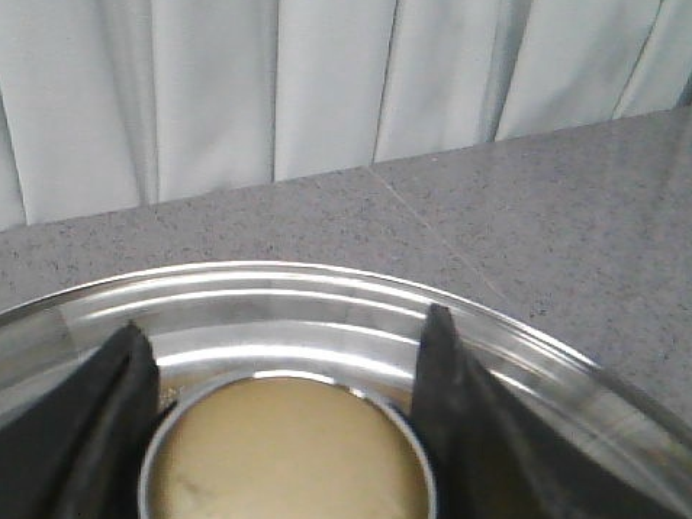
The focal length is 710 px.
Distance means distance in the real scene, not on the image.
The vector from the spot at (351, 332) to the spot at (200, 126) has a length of 36.1 cm.
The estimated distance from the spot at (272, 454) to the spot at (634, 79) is 69.1 cm.
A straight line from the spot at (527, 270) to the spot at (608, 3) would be 27.0 cm long.
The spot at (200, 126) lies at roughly 51.6 cm from the camera.
